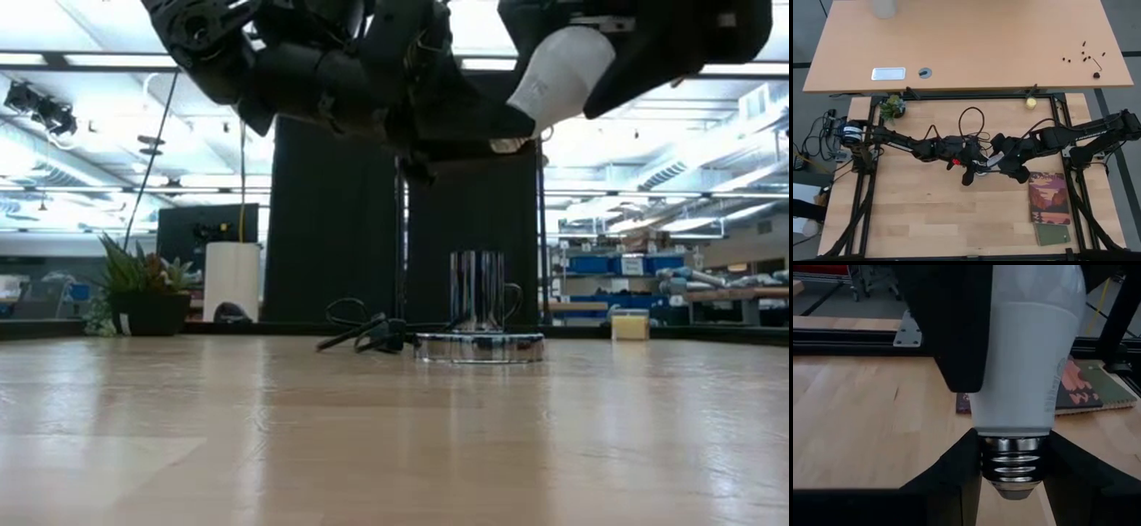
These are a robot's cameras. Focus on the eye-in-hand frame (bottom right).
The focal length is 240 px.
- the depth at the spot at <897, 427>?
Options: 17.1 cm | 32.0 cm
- 32.0 cm
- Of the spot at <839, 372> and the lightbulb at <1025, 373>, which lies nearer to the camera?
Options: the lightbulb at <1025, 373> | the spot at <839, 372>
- the lightbulb at <1025, 373>
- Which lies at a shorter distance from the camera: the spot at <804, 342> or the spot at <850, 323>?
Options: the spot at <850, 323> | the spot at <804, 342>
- the spot at <804, 342>
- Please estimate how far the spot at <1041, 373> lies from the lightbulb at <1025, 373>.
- 0.7 cm
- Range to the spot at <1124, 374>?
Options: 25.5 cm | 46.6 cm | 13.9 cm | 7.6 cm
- 46.6 cm
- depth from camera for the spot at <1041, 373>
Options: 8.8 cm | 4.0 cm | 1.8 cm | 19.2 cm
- 8.8 cm
